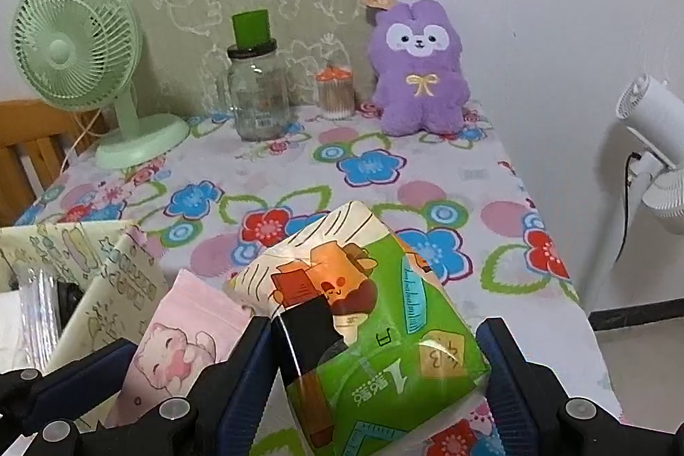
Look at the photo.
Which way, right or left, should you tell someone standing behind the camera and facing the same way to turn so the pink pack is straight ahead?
Left.
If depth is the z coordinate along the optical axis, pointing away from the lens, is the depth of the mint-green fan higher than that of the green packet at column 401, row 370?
Yes.
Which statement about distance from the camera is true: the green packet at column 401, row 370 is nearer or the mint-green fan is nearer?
The green packet is nearer.
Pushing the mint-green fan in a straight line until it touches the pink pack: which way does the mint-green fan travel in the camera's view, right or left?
Right.
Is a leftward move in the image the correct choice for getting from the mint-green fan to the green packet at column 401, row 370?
No.
